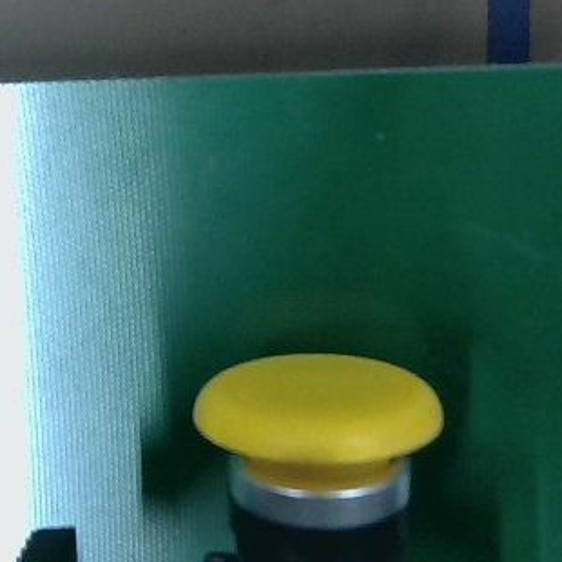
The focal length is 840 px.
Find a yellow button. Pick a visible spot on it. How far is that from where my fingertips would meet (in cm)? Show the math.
Where the fingertips would meet: pixel (321, 546), depth ≈ 16.0 cm
Yellow button: pixel (321, 423), depth ≈ 13.1 cm
Forward = object depth − fingertip depth = 13.1 − 16.0 = -2.9 cm
Right of the fingertips ≈ -0.2 cm
Down from the fingertips ≈ -3.0 cm
Distance = √(forward² + right² + down²) = √((-2.9)² + (-0.2)² + (-3.0)²) = 4.2 cm
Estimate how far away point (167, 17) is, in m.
0.219
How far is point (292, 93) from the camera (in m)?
0.149
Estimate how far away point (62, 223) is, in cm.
15.7
